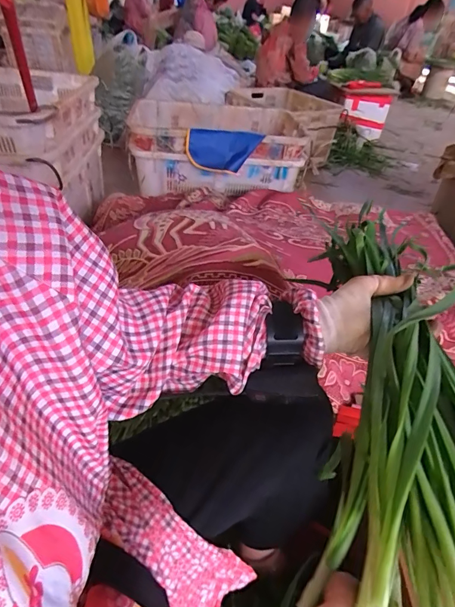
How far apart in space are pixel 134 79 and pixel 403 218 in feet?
5.43

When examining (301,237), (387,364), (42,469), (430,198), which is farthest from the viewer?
(430,198)

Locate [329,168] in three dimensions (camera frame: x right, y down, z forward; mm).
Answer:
(651, -862, 2385)

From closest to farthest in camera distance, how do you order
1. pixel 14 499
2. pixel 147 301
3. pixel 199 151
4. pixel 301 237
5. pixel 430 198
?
pixel 14 499
pixel 147 301
pixel 301 237
pixel 199 151
pixel 430 198

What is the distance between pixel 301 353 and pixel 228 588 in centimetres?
33.2

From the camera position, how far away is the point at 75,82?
1340 millimetres

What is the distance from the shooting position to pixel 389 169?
2.50 metres

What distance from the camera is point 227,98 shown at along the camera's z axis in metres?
2.25

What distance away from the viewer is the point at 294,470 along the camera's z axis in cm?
49.6

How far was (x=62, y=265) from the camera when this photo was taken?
0.721ft

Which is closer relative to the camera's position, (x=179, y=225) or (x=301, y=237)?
(x=179, y=225)

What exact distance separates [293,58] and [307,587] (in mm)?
2670

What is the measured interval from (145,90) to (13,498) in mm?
2495

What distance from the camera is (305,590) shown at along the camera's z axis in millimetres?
231

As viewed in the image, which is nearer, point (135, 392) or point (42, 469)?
point (42, 469)

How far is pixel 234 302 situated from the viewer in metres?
0.34

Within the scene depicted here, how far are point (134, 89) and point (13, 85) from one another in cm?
88.2

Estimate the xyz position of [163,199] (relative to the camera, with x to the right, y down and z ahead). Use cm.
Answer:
(-23.4, -38.0, 135.9)

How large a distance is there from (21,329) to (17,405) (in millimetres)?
47

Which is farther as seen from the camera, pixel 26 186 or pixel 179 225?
pixel 179 225

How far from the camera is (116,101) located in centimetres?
216.0

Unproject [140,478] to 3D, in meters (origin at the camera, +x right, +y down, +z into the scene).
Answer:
(-0.097, 0.196, 0.412)

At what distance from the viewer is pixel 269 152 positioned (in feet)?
4.42
